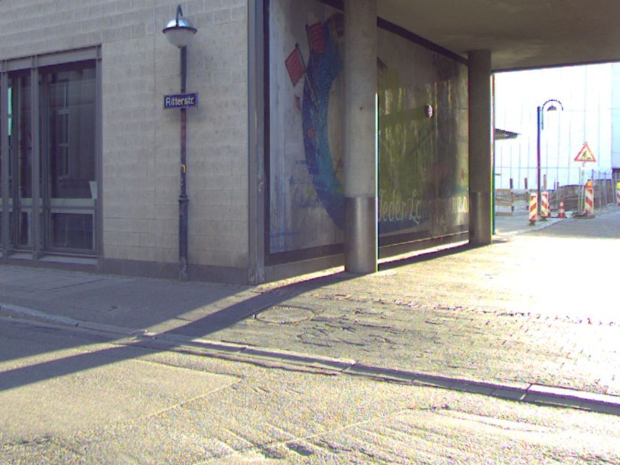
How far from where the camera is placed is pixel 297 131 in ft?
36.2

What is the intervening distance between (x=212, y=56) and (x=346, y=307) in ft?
12.9

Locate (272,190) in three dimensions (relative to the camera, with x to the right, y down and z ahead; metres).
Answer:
(-0.52, -0.56, 10.43)

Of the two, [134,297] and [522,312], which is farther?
[134,297]

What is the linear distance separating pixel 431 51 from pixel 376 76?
310cm

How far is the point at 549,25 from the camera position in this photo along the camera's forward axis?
15.3 meters

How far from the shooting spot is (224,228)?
33.8 feet

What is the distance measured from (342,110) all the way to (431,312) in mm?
4919

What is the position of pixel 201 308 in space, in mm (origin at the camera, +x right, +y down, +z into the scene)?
(-1274, 856, 8788)

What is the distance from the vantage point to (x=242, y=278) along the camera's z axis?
1022 cm

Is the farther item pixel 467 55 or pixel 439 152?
pixel 467 55

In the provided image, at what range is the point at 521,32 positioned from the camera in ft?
52.8

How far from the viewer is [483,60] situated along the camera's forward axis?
56.9 feet

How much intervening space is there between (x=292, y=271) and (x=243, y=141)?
2.02m

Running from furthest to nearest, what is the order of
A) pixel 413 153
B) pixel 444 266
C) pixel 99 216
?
pixel 413 153 → pixel 444 266 → pixel 99 216

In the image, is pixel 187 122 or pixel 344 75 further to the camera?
pixel 344 75

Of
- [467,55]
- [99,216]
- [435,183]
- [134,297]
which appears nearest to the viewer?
[134,297]

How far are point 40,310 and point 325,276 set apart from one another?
4.01 m

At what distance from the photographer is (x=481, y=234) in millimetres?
17579

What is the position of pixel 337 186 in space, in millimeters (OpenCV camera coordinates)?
(421, -704, 12237)

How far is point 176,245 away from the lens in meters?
10.7

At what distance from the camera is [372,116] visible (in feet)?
37.7

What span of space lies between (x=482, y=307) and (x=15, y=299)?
554 cm
